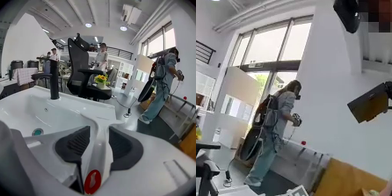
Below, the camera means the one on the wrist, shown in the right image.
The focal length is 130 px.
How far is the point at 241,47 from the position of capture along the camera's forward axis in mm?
5682

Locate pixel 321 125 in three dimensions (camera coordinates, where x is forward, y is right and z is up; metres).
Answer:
(2.668, 0.548, -0.514)

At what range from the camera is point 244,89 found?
10.495ft

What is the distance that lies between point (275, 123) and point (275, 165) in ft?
4.764

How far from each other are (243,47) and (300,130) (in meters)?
4.558

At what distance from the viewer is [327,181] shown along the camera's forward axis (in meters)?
2.098

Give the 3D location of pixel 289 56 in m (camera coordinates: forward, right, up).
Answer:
(4.115, -0.100, 1.210)

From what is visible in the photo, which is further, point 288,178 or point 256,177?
point 288,178

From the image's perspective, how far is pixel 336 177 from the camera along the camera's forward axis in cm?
207.9

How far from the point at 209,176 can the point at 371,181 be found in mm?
2462

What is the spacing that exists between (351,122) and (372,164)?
81.3 cm

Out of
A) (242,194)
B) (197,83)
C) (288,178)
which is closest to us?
(242,194)

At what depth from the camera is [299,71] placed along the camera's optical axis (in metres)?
3.366

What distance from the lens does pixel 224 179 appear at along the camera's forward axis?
1.341 m

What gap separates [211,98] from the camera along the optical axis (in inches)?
183.58

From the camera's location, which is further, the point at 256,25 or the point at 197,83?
the point at 256,25

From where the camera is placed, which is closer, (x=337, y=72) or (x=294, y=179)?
(x=294, y=179)

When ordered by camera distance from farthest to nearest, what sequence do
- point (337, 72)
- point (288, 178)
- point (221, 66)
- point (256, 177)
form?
point (221, 66) → point (337, 72) → point (288, 178) → point (256, 177)

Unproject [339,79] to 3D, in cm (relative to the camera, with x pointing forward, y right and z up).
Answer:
(289.2, 92.5, 39.4)

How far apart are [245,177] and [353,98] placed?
2.394 m

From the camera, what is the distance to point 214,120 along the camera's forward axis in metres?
2.688

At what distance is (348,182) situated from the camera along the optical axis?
1978 millimetres

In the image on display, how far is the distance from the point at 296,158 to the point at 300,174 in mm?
316
